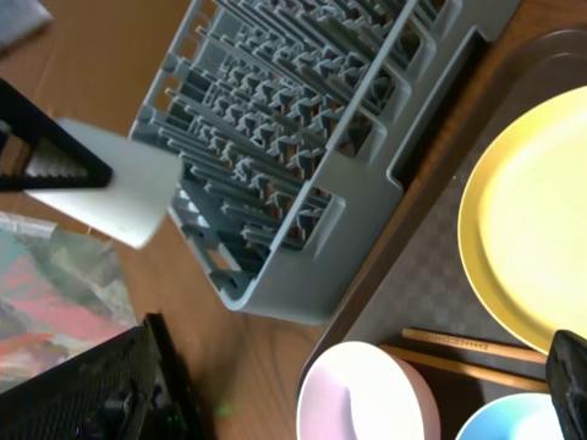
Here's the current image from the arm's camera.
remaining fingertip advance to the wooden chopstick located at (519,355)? 13.6 centimeters
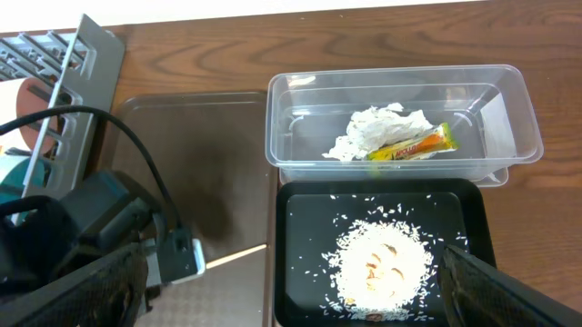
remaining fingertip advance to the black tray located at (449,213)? 27.2 centimeters
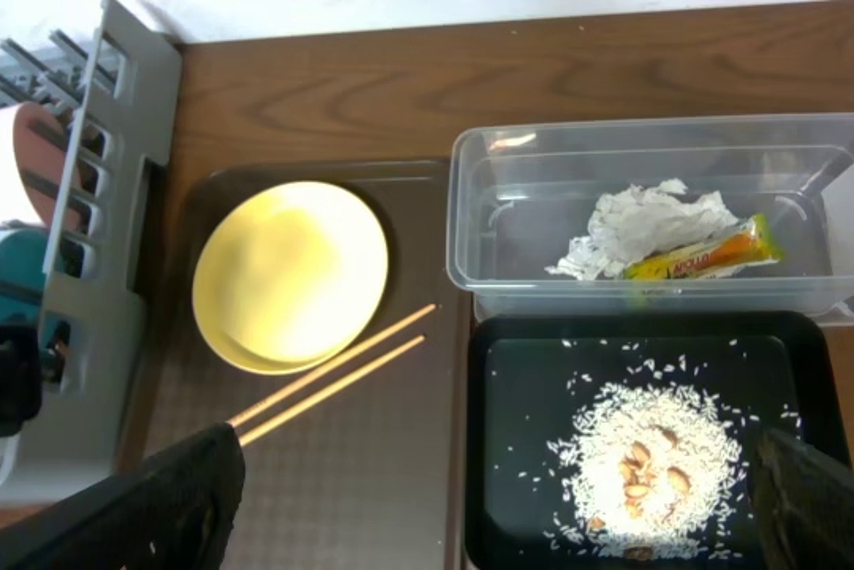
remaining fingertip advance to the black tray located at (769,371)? 27.3 centimeters
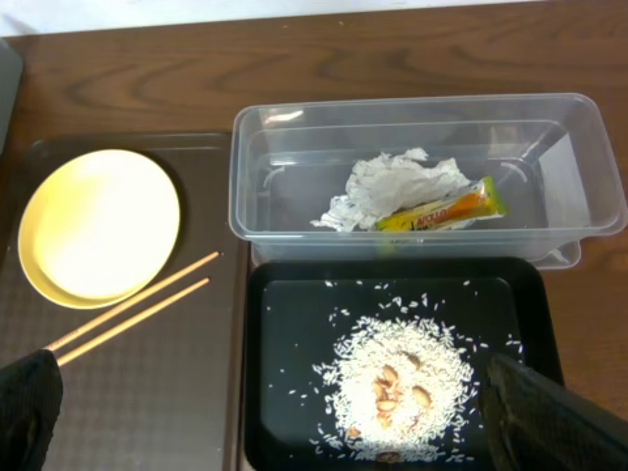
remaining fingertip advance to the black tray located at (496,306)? 27.3 centimeters
